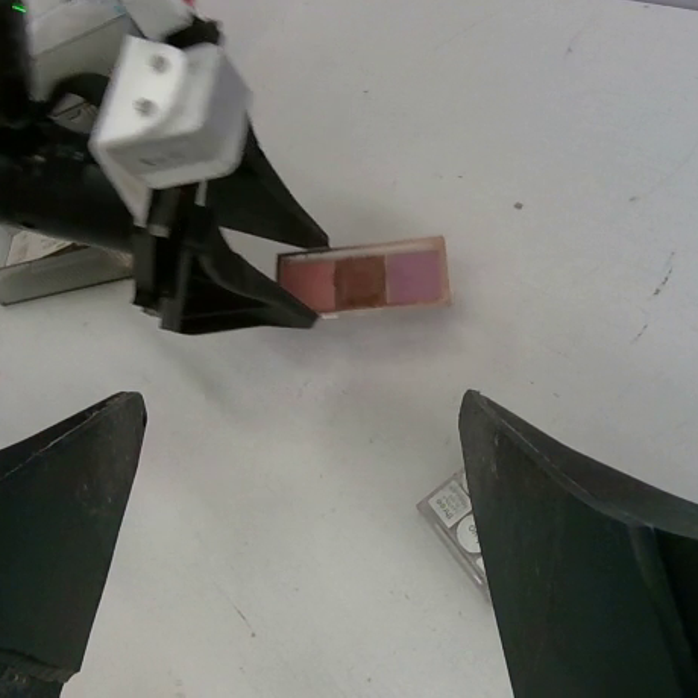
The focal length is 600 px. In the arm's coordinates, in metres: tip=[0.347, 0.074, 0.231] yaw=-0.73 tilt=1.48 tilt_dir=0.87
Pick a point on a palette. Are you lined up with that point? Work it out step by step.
Palette: pixel (402, 273)
Spot straight below the gripper: (449, 583)
Gap right in the image ≈ 0.001 m
Gap up in the image ≈ 0.161 m
Image right, in the arm's axes = (cos(yaw), sin(yaw)) = (cos(-0.73), sin(-0.73)) = (0.745, -0.667)
Image up, in the arm's axes = (-sin(yaw), cos(yaw)) = (0.667, 0.745)
Move = gap right · image right + gap up · image up = 0.001 · (0.745, -0.667) + 0.161 · (0.667, 0.745) = (0.108, 0.119) m
Goal = tip + move = (0.347, 0.074) + (0.108, 0.119) = (0.455, 0.193) m
Length of the move = √(0.108² + 0.119²) = 0.161 m
Lined up (within 0.02 m)? 0.161 ≥ 0.02, so no
